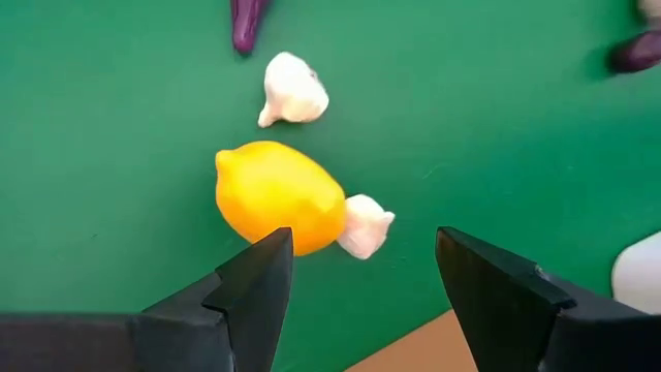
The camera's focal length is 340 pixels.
Q1. From the camera's view, which of right or left makes the statement 'the garlic bulb lies to the ___ of the purple eggplant' untrue?
A1. left

Q2. Are both of these false from the camera's view: 'the purple eggplant is left of the gripper' and 'the gripper is right of the purple eggplant'?
A2. no

